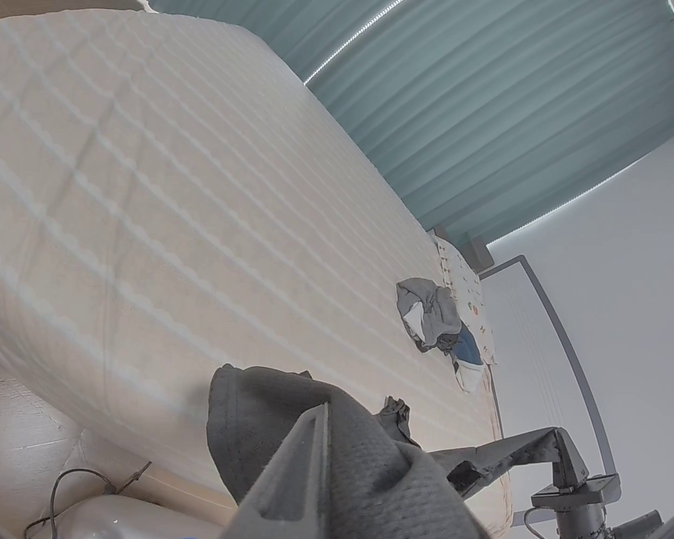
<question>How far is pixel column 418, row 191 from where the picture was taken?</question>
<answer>Estimated at 5.9ft.</answer>
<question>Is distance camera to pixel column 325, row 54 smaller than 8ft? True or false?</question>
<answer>True.</answer>
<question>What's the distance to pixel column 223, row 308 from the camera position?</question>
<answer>Estimated at 1.2ft.</answer>
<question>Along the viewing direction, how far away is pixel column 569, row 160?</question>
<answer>Close to 4.8ft.</answer>
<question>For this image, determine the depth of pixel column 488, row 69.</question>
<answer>Depth: 4.1ft.</answer>
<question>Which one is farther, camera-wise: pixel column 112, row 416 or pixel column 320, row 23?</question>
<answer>Pixel column 320, row 23 lies farther out.</answer>
